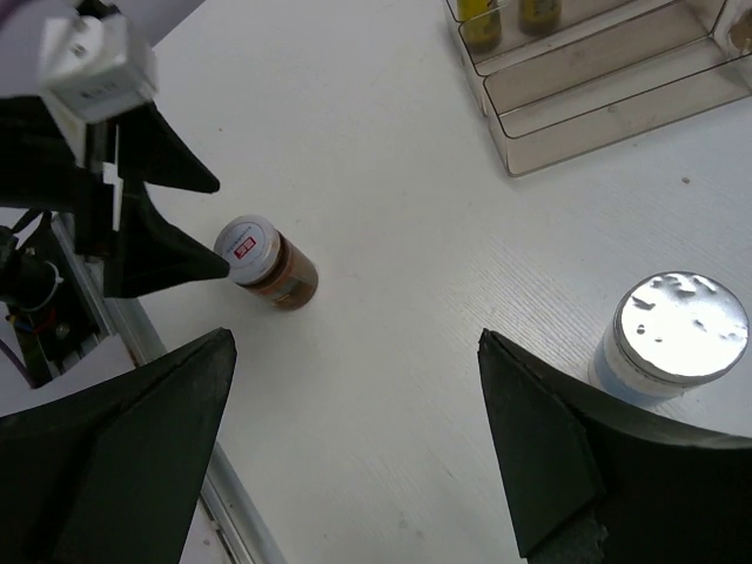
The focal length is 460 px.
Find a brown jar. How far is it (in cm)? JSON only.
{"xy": [267, 264], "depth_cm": 39.6}
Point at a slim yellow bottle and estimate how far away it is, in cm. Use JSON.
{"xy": [482, 34], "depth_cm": 49.3}
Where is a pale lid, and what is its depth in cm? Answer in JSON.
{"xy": [249, 243], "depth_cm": 40.1}
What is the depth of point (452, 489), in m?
0.372
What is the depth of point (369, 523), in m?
0.382
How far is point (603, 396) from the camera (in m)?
0.093
